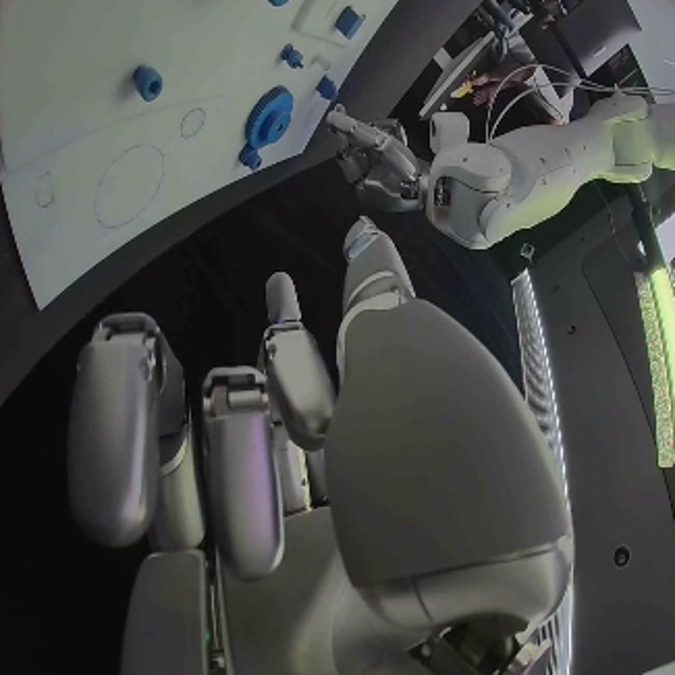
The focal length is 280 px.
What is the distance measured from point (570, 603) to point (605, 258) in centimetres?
202.0

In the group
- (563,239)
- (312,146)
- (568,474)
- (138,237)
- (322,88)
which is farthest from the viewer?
(563,239)

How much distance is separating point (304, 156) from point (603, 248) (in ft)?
8.459

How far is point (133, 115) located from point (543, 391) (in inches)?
81.22

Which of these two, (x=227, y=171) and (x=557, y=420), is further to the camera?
(x=557, y=420)

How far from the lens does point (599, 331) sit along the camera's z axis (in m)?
1.341

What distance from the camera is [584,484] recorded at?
3.215 ft

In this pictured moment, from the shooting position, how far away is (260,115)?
236 mm

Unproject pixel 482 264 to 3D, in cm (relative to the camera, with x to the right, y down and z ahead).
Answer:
(123.1, -50.1, 215.2)

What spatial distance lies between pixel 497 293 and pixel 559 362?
2.432 ft

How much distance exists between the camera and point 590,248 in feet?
5.781

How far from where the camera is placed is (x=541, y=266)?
2251mm

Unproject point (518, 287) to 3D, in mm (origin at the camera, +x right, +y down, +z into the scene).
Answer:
(1765, -398, 2375)

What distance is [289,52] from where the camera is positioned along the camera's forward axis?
203 mm

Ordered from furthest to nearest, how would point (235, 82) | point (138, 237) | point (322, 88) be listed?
point (322, 88)
point (138, 237)
point (235, 82)

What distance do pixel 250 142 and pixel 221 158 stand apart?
0.108ft

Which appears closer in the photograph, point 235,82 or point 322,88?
point 235,82

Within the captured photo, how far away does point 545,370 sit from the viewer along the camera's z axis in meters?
1.596

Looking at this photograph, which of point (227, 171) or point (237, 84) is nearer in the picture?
point (237, 84)

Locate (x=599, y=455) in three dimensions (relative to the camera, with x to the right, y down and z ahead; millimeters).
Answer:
(1318, 487, 983)

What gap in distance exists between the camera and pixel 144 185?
184 mm

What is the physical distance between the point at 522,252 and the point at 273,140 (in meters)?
2.833

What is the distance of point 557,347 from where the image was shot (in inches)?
63.05
